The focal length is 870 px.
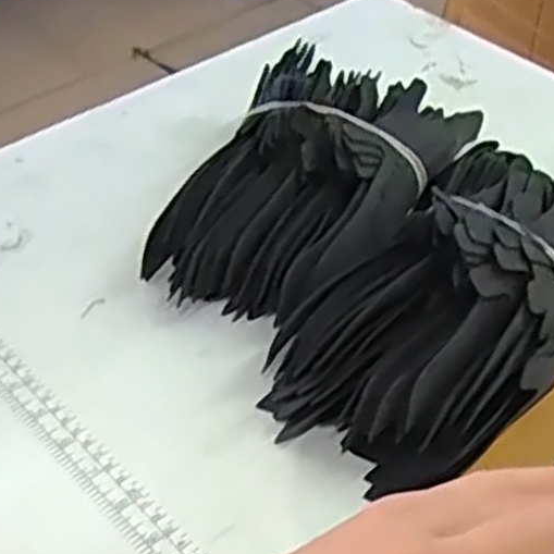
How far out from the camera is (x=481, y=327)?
39.9cm

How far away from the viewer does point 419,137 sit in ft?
1.68

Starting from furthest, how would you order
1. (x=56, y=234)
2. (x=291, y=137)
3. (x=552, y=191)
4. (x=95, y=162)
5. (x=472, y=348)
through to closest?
1. (x=95, y=162)
2. (x=56, y=234)
3. (x=291, y=137)
4. (x=552, y=191)
5. (x=472, y=348)

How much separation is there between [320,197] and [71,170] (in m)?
0.20

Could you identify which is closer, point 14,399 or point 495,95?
point 14,399

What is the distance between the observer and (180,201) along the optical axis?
500mm

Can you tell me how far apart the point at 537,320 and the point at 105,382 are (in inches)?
8.91

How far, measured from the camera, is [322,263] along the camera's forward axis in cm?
45.7

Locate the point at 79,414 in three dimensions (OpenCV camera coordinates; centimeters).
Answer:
(-10.2, 7.1, 45.3)

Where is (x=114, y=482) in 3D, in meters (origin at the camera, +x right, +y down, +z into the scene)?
(-0.079, 0.101, 0.423)

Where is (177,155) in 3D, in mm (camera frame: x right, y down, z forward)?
(-68, -83, 627)

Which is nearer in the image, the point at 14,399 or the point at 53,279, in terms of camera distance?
the point at 14,399

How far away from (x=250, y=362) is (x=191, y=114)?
24.5 cm

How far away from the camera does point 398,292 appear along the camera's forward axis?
0.42 metres

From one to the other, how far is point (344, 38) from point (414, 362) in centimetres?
40.9

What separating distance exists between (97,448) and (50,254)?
0.497 feet

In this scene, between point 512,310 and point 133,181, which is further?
point 133,181

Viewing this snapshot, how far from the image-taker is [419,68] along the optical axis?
27.85 inches

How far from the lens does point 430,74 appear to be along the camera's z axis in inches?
27.74

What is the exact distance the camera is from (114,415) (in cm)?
45.4

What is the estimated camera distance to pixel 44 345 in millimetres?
492

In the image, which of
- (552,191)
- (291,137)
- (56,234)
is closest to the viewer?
(552,191)

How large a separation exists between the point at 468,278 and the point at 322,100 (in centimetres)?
15.6
